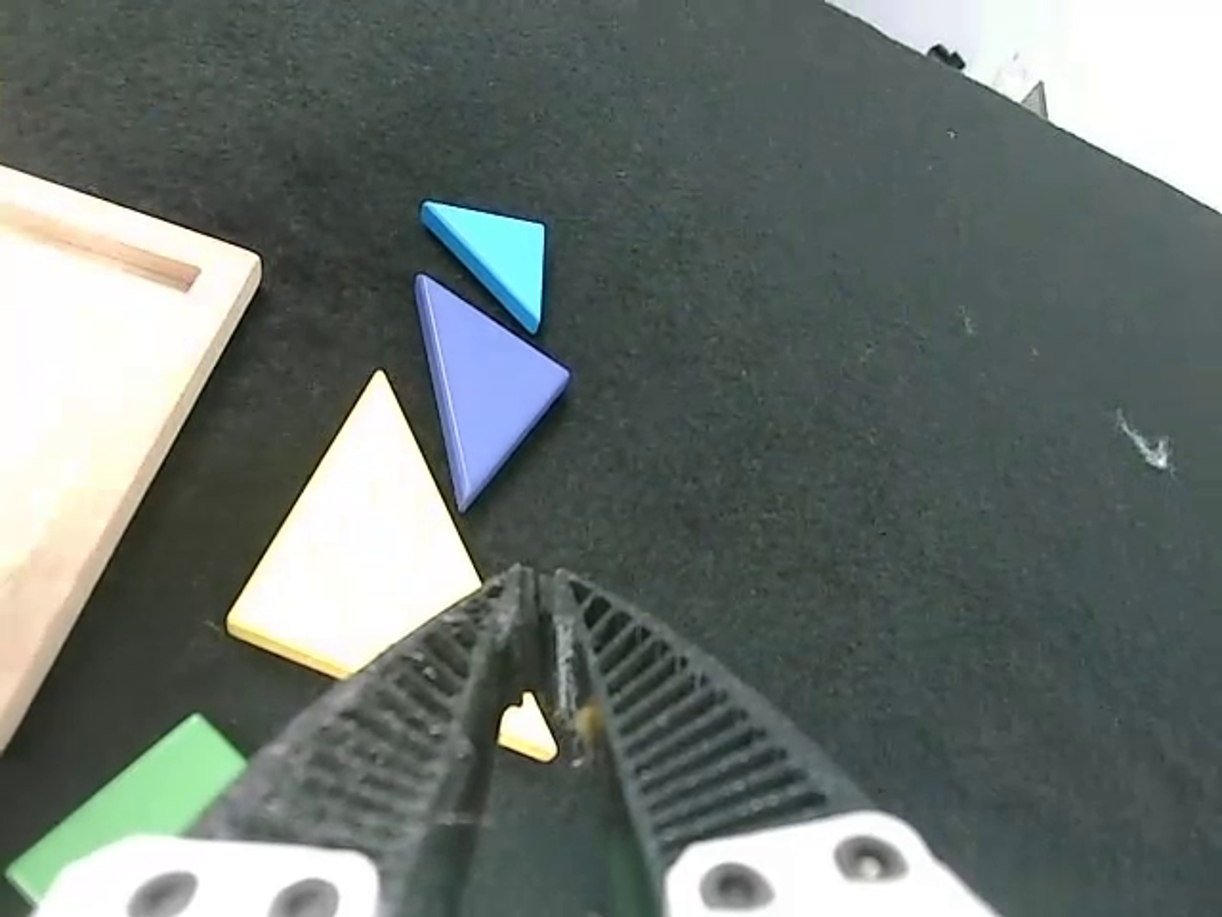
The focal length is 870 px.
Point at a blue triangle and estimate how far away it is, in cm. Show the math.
Pixel: (493, 383)
Endpoints: (436, 394), (563, 368)
Apparent size = √((563 − 436)² + (394 − 368)²) = 130 px
True size ≈ 3.4 cm
Depth = focal length × true size / apparent size = 870 × 3.4 / 130 = 22.8 cm
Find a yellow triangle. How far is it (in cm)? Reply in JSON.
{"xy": [367, 558], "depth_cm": 18.4}
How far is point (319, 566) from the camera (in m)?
0.18
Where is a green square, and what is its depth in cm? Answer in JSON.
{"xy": [163, 791], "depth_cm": 15.0}
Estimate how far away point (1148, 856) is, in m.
0.21
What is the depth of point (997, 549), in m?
0.24
